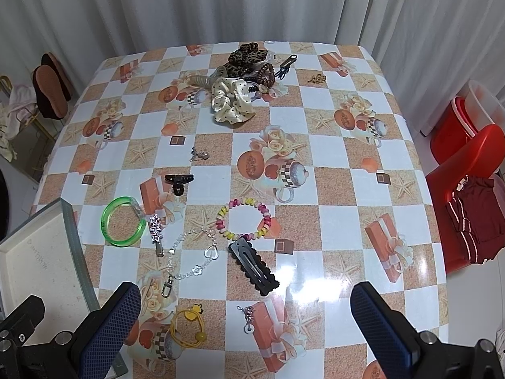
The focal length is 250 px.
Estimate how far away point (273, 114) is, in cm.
41.5
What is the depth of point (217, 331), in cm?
28.8
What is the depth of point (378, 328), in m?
0.080
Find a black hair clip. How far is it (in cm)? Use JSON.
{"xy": [247, 258], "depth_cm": 31.5}
